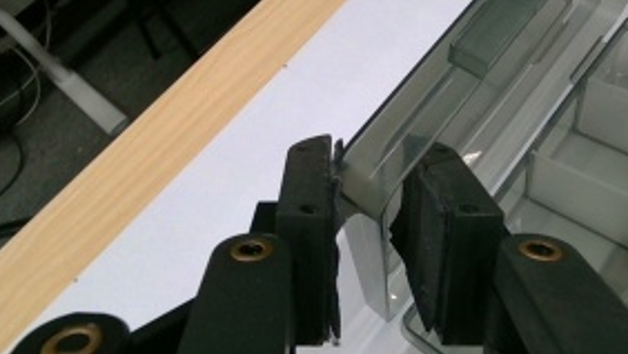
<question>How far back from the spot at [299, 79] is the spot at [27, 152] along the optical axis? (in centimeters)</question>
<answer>110.8</answer>
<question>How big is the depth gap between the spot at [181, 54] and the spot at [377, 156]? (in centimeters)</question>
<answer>138.3</answer>
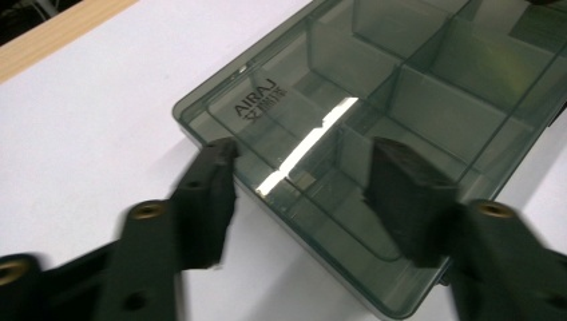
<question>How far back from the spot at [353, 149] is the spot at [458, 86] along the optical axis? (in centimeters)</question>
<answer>4.8</answer>
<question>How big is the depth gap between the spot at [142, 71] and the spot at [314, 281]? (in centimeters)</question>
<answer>8.8</answer>
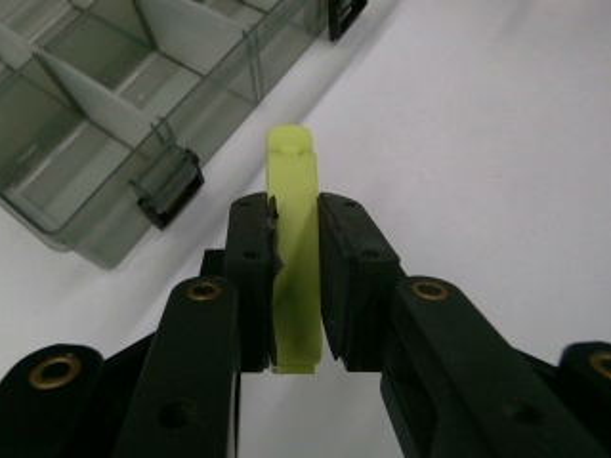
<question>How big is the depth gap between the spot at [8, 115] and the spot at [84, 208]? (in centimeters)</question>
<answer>2.8</answer>
